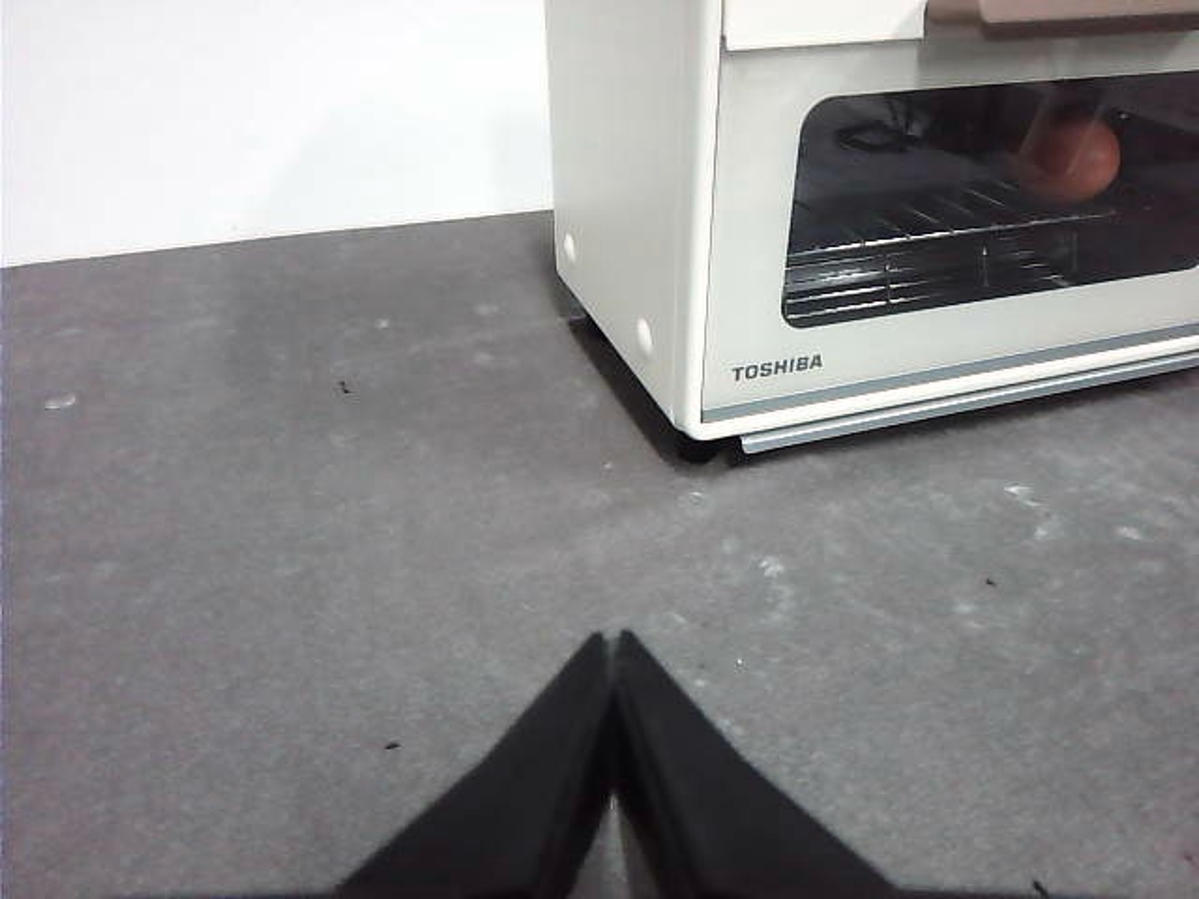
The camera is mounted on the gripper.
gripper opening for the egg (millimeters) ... 36
